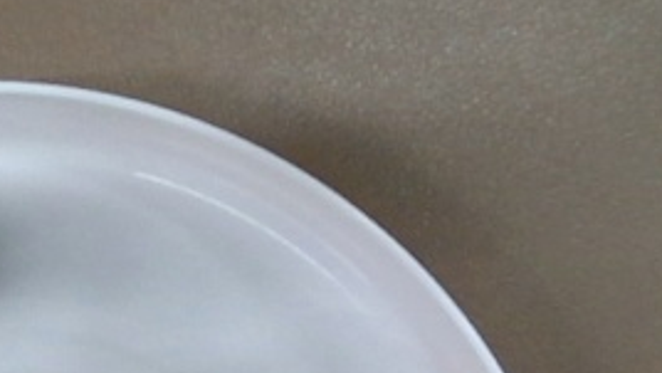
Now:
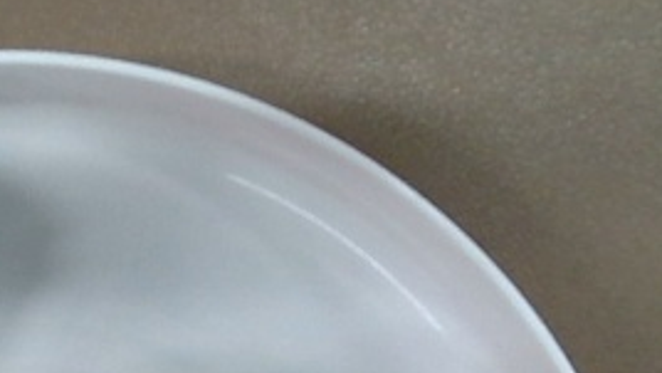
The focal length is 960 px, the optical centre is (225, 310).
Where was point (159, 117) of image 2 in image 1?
[85, 132]
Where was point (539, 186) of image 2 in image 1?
[443, 168]
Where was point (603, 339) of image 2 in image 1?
[516, 304]
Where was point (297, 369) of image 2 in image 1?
[234, 353]
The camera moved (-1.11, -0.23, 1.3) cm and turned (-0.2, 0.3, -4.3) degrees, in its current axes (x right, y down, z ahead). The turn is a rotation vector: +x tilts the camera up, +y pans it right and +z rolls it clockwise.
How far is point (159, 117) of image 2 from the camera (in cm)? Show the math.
Match in image 1: (85, 132)
Lens distortion: small
Without the rotation = (85, 132) rotated by (0.2, -0.3, 4.3) degrees = (94, 118)
Shift in x = 94 − 159 = -65 px
Pixels from centre = 94 − 225 = -131 px
Depth = (focal length × move right − pixels from centre × move ahead) / shift = (960 × (-1.11) − (-131) × 1.3) / (-65) = (-1065.6 − (-170.3)) / (-65) = -895.3 / (-65) = 13.8 cm
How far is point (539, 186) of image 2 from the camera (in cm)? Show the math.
Match in image 1: (443, 168)
Lens distortion: small
Without the rotation = (443, 168) rotated by (0.2, -0.3, 4.3) degrees = (448, 181)
Shift in x = 448 − 539 = -91 px
Pixels from centre = 448 − 225 = 223 px
Depth = (focal length × move right − pixels from centre × move ahead) / shift = (960 × (-1.11) − 223 × 1.3) / (-91) = (-1065.6 − 289.9) / (-91) = -1355.5 / (-91) = 14.9 cm
